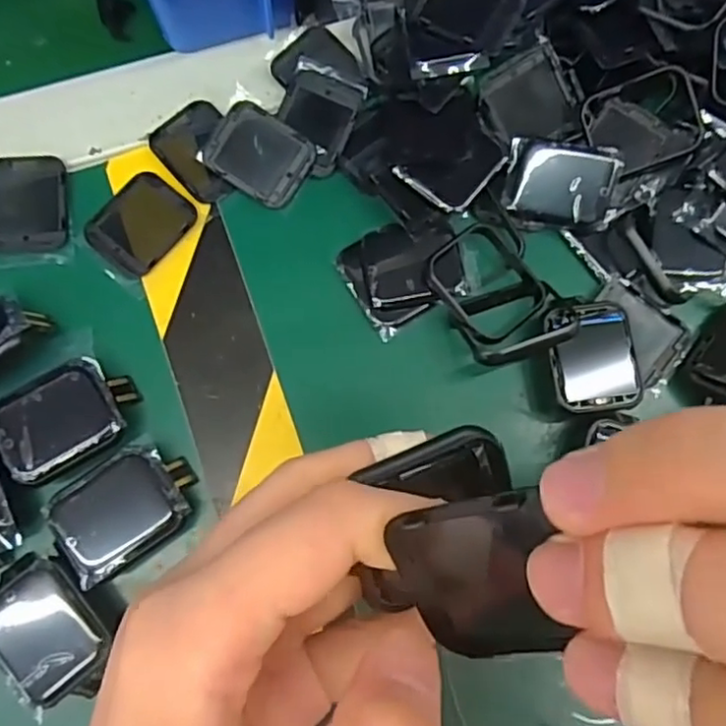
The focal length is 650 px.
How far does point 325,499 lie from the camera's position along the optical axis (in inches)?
5.13

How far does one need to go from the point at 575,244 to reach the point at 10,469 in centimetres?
23.6

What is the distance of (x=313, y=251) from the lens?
26.6 cm

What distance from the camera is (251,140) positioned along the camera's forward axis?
270mm

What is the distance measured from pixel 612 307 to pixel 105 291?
0.203 meters

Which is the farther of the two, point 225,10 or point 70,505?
point 225,10

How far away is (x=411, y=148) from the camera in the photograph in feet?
0.858

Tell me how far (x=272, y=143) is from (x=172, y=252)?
0.062 meters

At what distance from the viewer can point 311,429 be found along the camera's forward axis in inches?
10.03

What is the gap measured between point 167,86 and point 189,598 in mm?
236

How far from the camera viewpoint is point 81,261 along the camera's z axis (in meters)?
0.261

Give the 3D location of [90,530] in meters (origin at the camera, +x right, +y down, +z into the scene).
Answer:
(-0.095, 0.059, 0.226)

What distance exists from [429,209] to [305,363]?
80 millimetres

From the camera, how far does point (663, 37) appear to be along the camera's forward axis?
0.265m

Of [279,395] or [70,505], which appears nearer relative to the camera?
[70,505]

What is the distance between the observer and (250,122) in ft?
0.883

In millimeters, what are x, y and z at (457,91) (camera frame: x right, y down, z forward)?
(40, -113, 269)

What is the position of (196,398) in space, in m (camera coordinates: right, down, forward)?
(-0.066, 0.014, 0.256)

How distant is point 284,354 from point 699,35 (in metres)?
0.213

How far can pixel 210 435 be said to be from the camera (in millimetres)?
252

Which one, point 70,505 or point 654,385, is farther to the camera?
point 654,385
